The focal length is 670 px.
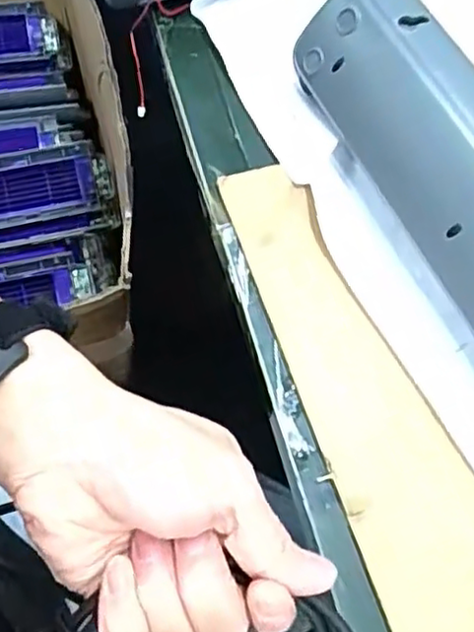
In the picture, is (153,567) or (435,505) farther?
(435,505)

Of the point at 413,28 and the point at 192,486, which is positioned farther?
the point at 413,28

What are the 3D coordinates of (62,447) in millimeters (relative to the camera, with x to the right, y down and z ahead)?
(-60, 45, 233)

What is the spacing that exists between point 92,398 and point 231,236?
157 mm

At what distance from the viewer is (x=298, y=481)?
32.6cm

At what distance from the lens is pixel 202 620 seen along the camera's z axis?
239 mm

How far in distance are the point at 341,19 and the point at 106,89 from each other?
34.8 cm

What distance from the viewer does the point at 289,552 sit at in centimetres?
24.6

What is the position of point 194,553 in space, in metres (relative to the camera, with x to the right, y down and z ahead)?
(-0.015, 0.082, 0.241)

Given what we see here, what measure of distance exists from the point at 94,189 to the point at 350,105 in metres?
0.439

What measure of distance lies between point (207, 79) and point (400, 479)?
0.859ft

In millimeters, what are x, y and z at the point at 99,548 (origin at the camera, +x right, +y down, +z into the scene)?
(-49, 82, 244)

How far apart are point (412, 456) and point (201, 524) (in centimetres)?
13.9

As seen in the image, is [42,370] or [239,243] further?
[239,243]

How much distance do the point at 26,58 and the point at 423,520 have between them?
0.747 metres

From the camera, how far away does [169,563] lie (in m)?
0.240

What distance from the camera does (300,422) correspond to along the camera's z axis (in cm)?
33.7

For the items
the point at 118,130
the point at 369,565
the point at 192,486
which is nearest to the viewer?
the point at 192,486

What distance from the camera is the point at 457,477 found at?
0.334 metres

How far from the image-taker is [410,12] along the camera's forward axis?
35.2 cm

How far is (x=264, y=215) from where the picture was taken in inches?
14.74

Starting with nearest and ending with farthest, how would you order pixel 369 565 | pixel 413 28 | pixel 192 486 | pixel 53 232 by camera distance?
pixel 192 486
pixel 369 565
pixel 413 28
pixel 53 232

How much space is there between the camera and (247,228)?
37.1cm
